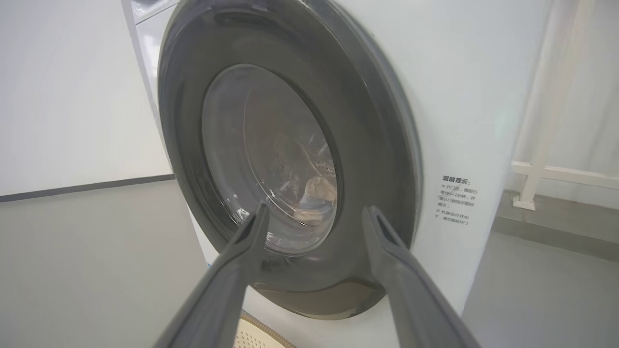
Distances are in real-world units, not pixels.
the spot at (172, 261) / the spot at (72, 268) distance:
36.6 cm.
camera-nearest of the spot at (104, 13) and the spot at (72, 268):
The spot at (72, 268).
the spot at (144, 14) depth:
34.8 cm.
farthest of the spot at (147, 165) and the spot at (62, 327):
The spot at (147, 165).
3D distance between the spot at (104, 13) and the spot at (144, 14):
136.9 cm.
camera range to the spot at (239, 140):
40.2 cm.
